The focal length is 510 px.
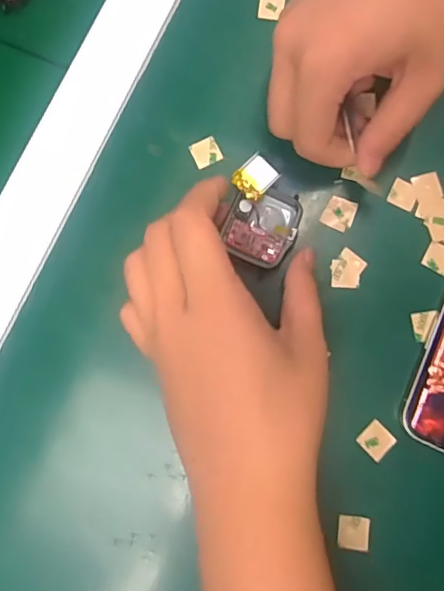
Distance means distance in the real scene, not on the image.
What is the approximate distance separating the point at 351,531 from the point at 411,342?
100 mm

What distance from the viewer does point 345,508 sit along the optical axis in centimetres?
28.1

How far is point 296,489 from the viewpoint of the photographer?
224mm

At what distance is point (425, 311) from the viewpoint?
0.278 meters

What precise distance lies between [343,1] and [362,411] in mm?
204

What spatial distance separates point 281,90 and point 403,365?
0.524ft

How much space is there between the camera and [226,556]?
0.748 feet

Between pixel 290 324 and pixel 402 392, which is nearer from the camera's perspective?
pixel 290 324

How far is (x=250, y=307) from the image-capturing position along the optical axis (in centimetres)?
22.9

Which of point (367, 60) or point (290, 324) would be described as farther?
point (290, 324)

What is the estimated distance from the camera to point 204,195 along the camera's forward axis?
0.779 feet

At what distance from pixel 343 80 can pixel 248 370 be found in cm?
13.3

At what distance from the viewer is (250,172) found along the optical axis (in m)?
0.270

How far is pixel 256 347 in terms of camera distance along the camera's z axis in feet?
0.746

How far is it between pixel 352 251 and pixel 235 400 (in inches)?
4.34

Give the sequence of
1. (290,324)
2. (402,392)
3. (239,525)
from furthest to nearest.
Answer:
(402,392) > (290,324) > (239,525)

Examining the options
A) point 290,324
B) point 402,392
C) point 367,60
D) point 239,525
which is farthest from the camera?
point 402,392

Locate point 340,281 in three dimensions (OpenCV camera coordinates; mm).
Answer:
(66, -9, 280)

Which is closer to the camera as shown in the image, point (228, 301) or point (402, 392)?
point (228, 301)

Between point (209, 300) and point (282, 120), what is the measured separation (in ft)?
0.328

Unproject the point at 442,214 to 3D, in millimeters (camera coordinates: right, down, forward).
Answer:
(125, -46, 277)

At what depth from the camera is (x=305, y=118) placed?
0.743 feet

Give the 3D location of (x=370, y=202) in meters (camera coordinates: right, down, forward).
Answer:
(0.084, -0.053, 0.281)
